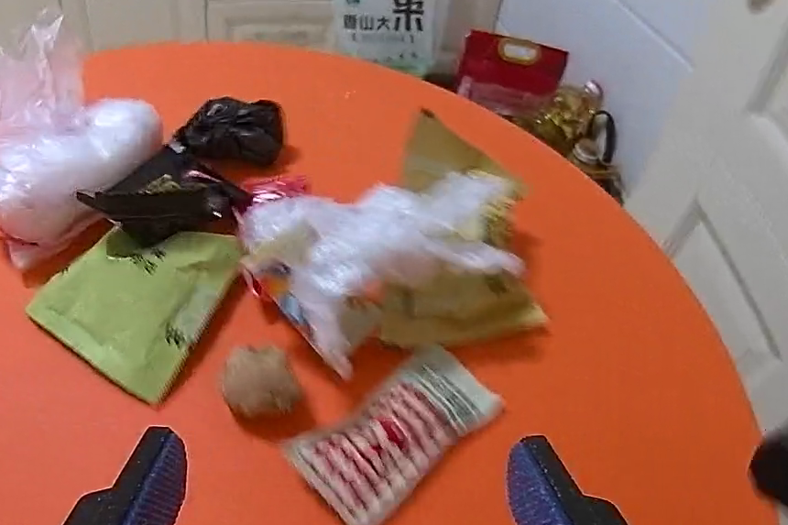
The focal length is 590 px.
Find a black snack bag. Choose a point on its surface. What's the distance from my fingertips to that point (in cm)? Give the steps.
Where the fingertips would meet: at (338, 440), depth ≈ 13.1 cm
Black snack bag: at (226, 126), depth ≈ 31.1 cm
Forward = object depth - fingertip depth = 31.1 - 13.1 = 18.0 cm
Right of the fingertips ≈ -6.1 cm
Down from the fingertips ≈ -12.2 cm
Straight-line distance = √(forward² + right² + down²) = √(18.0² + (-6.1)² + (-12.2)²) = 22.6 cm
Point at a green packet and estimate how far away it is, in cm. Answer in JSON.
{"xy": [129, 309], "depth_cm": 24.7}
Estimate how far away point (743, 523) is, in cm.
20.8
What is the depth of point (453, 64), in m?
1.603
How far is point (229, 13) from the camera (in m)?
1.503
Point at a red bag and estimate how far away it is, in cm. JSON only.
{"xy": [511, 77], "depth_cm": 124.4}
